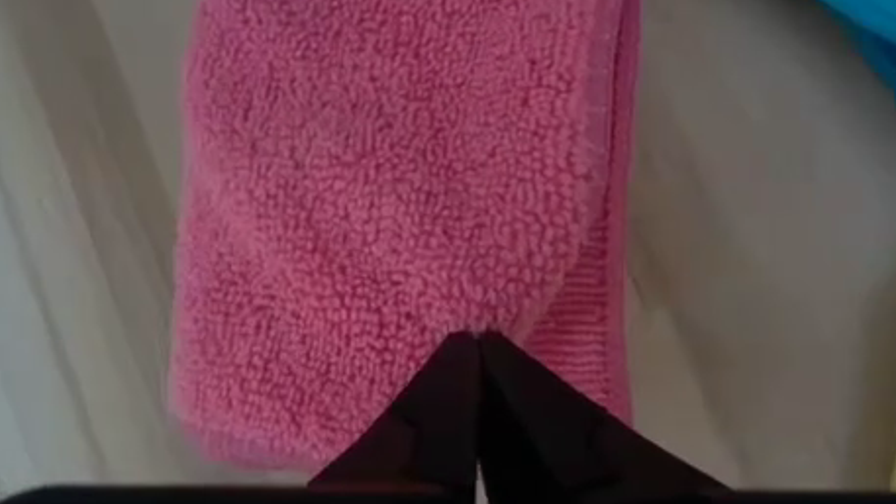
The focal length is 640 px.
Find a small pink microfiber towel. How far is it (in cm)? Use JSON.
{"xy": [412, 55], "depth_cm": 12.5}
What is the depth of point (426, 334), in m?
0.115
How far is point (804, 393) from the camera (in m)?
0.150
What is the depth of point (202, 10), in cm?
14.1
